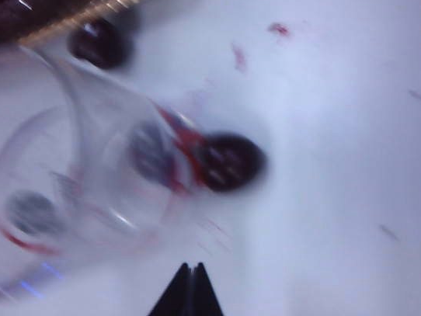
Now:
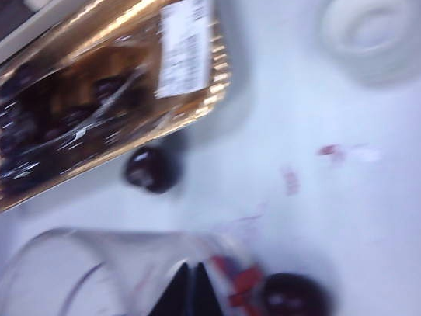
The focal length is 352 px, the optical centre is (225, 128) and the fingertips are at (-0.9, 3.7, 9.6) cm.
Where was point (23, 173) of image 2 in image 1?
out of view
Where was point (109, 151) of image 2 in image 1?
[56, 20]
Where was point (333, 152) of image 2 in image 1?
[281, 30]
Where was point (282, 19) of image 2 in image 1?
out of view
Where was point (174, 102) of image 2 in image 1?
out of view
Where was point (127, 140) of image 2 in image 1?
[77, 9]
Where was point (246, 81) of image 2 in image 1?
out of view
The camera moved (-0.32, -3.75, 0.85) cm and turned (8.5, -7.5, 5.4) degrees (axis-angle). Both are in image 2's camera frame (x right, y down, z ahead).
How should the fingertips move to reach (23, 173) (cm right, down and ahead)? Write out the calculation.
Same point in image 1: out of view, so can't triangulate
Depth ~ 26.9 cm
Right of the camera ~ -15.2 cm
Down from the camera ~ 3.4 cm
From the fingertips = (right, down, depth) - fingertips = (-15.2, 3.4, 26.9) - (-0.9, 3.7, 9.6) = (-14.3, -0.3, 17.3) cm
Would closing now pinch that exact spot? no
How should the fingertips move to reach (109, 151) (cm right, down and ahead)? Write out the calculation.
Same point in image 1: (56, 20)
Lens distortion: small
Without the rotation = (56, 20) rotated by (-8.5, 7.5, -5.4) degrees = (107, 92)
Disparity in y = 92 - 151 = -59 px
Pixels from centre = 92 - 128 = -36 px
Depth = (focal length * move down - pixels from centre * move ahead) / disparity = (352 * (-3.75) - (-36) * 0.85) / (-59) = (-1320 - (-30.6)) / (-59) = -1289.4 / (-59) = 21.9 cm
Right of the camera = (x - centre x) * depth / focal length = (109 - 225) * 21.9 / 352 = -7.2 cm
Down from the camera = (y - centre y) * depth / focal length = (151 - 128) * 21.9 / 352 = 1.4 cm
From the fingertips = (right, down, depth) - fingertips = (-7.2, 1.4, 21.9) - (-0.9, 3.7, 9.6) = (-6.3, -2.3, 12.3) cm
Would closing now pinch that exact spot? no
